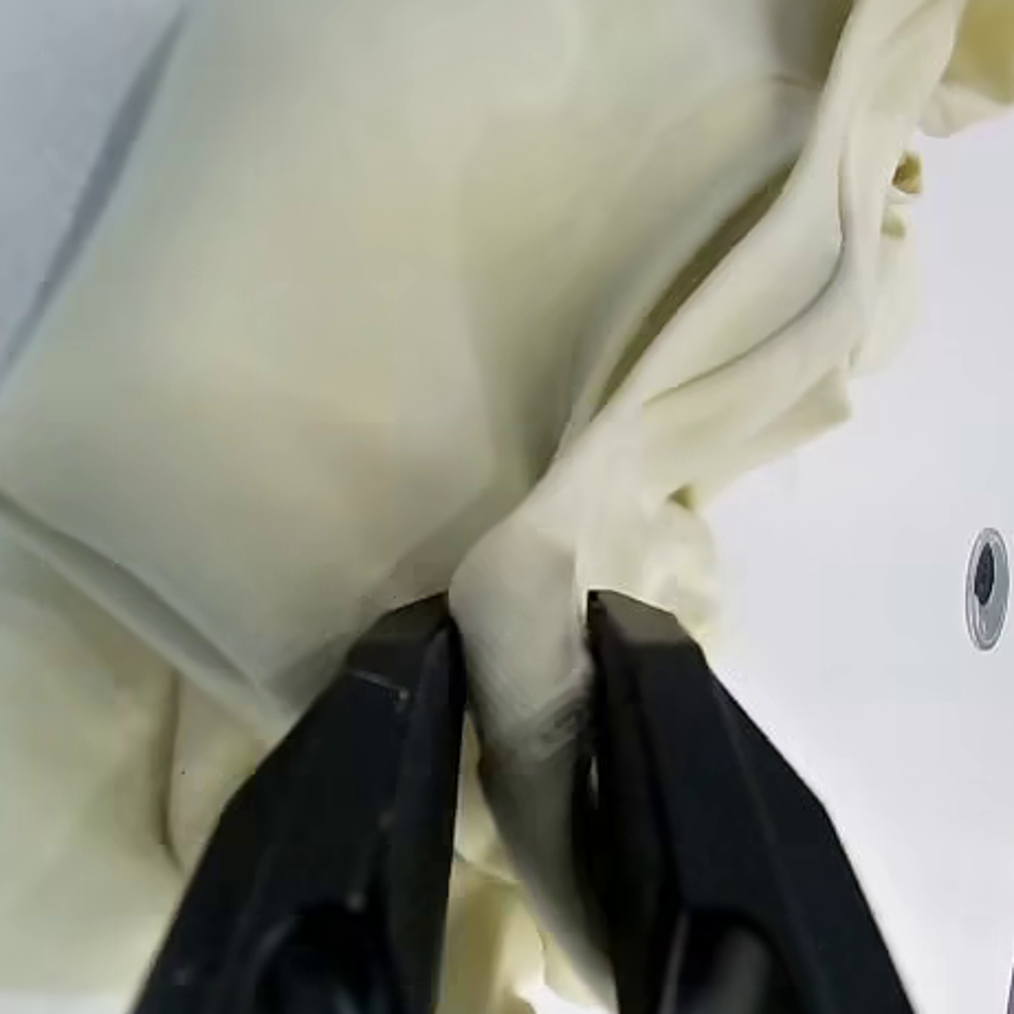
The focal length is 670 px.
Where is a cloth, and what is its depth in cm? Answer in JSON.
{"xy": [357, 412], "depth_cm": 9.5}
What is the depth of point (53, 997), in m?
0.092
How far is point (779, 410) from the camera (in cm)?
12.5
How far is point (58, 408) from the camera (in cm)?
8.6
